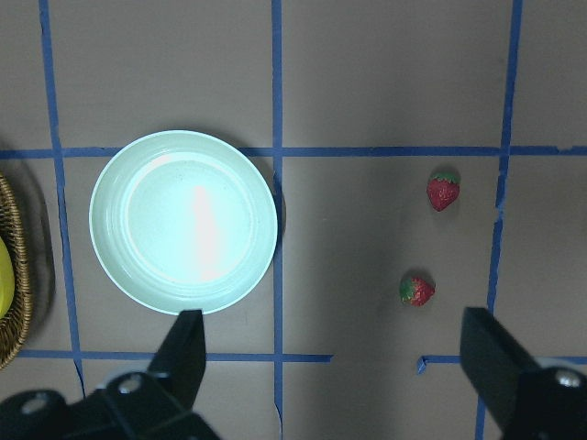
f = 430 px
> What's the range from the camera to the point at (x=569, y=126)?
Roughly 0.443 m
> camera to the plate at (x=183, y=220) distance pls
Roughly 0.466 m
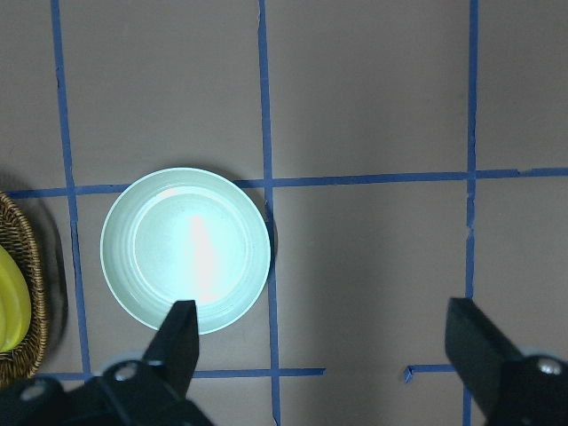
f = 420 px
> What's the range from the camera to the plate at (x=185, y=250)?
Roughly 0.499 m
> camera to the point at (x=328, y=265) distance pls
Roughly 0.503 m
